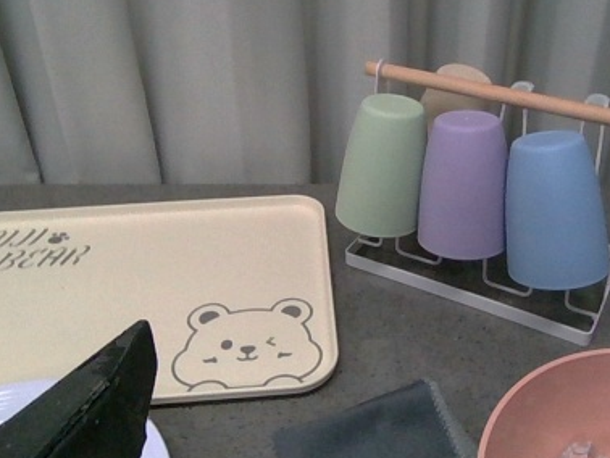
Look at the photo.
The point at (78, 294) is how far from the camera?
60.1 cm.

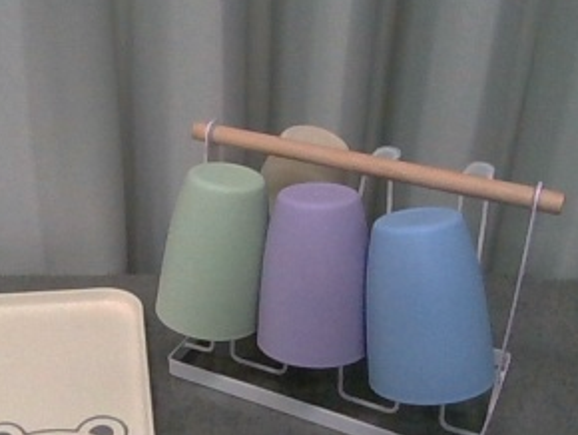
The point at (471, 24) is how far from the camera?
67.8 cm.

